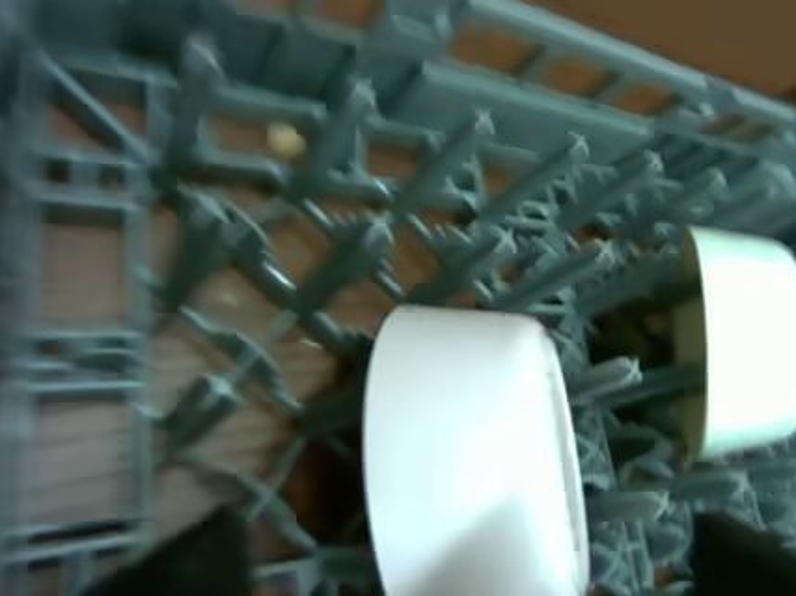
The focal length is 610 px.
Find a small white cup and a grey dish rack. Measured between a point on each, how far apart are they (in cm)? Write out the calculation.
Small white cup: pixel (472, 488), depth ~ 15.8 cm
Grey dish rack: pixel (696, 162), depth ~ 40.5 cm
Gap in the image plane ~ 21.3 cm
Depth gap = 40.5 - 15.8 = 24.7 cm
Distance = sqrt(gap in the image plane**2 + depth gap**2) = sqrt(21.3**2 + 24.7**2) = 32.6 cm
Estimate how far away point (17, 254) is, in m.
0.21
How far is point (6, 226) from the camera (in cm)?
20.2
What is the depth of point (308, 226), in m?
0.28
